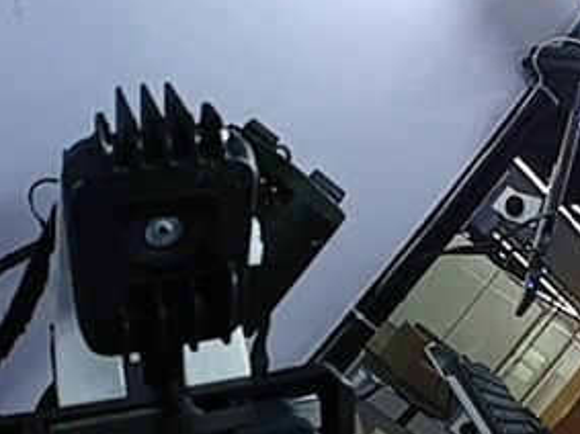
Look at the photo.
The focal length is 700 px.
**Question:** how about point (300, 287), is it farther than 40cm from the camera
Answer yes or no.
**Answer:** yes

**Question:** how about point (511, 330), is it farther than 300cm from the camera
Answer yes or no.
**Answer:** yes

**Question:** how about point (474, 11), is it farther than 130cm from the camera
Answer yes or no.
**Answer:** no

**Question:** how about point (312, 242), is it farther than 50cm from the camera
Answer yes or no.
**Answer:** no

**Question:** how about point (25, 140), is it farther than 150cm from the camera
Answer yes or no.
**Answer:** no

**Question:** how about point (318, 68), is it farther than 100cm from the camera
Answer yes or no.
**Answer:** no

